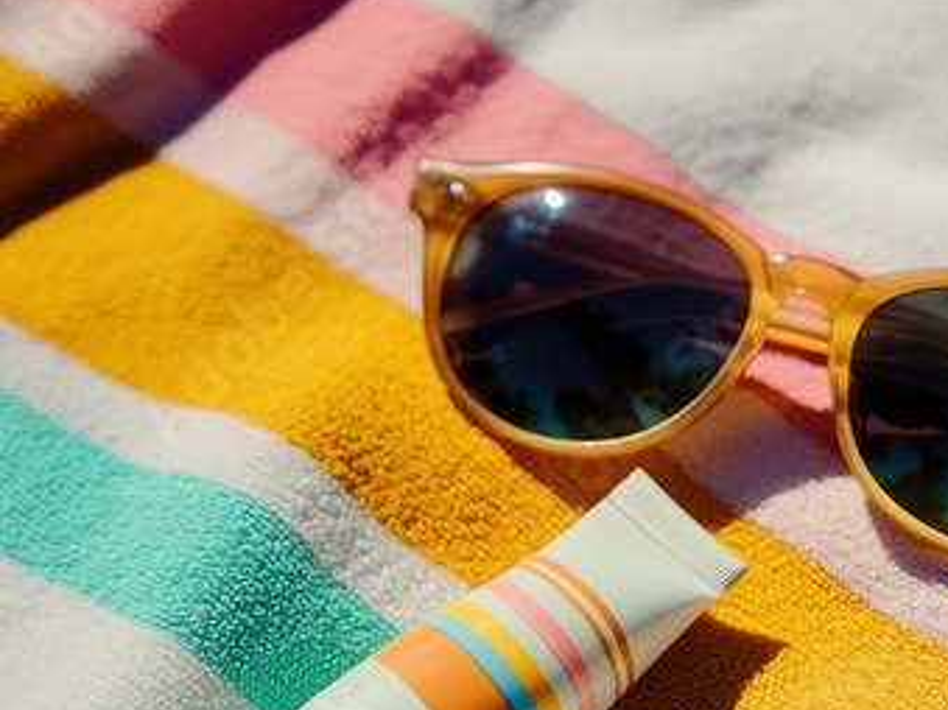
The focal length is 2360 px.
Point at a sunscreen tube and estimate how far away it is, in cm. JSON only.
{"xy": [476, 697], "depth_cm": 37.2}
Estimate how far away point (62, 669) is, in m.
0.392
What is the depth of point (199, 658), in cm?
39.1
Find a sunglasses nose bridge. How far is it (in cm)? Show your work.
Location: (809, 280)
Edges: (767, 269), (854, 289)
Apparent size = sqrt((854 - 767)^2 + (289 - 269)^2) = 89 px
True size ≈ 1.6 cm
Depth = focal length * true size / apparent size = 2360 * 1.6 / 89 = 42.4 cm
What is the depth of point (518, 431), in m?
0.418
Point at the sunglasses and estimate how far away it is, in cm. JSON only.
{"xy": [899, 356], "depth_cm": 41.2}
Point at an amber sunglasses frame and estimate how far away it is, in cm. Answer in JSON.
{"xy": [815, 334], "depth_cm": 42.2}
